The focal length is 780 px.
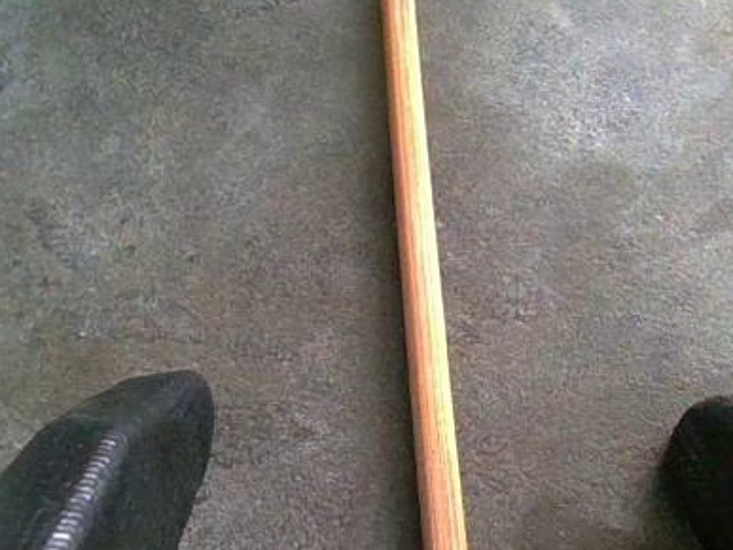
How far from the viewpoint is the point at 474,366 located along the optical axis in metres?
0.108

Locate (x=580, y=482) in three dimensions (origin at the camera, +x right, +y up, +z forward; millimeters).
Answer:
(29, -28, 100)

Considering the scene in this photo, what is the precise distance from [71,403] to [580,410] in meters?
0.072

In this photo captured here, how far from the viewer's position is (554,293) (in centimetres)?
11.3

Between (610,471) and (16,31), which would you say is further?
(16,31)

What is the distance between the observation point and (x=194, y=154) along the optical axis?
127 millimetres

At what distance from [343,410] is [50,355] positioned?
0.144ft

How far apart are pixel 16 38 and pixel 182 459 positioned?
3.35 inches

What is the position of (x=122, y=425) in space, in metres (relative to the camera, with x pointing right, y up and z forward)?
(-0.028, -0.017, 0.088)

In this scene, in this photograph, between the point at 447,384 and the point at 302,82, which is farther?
the point at 302,82

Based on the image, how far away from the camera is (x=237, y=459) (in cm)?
10.4

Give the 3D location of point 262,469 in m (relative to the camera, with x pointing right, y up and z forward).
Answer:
(-0.014, -0.027, 0.104)

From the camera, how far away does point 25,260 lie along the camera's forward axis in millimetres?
120

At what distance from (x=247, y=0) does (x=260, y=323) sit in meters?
0.061

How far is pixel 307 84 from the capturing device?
5.16 inches

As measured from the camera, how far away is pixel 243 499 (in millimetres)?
102

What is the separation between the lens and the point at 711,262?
0.114m

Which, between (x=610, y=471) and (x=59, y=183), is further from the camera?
(x=59, y=183)

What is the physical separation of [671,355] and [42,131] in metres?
0.105

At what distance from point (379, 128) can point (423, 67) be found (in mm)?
14

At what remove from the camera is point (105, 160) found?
0.127m
